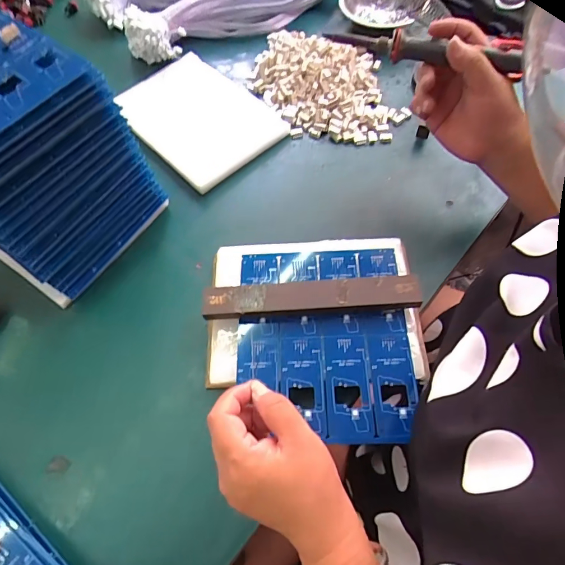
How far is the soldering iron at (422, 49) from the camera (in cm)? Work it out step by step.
Opposite edges: (324, 37), (522, 59)
Real span across the view ≈ 17.6 cm
Apparent span = √((522 − 324)² + (59 − 37)²) = 199 px
Focal length ≈ 410 px
Distance = focal length × real span / apparent span = 410 × 17.6 / 199 = 36.3 cm
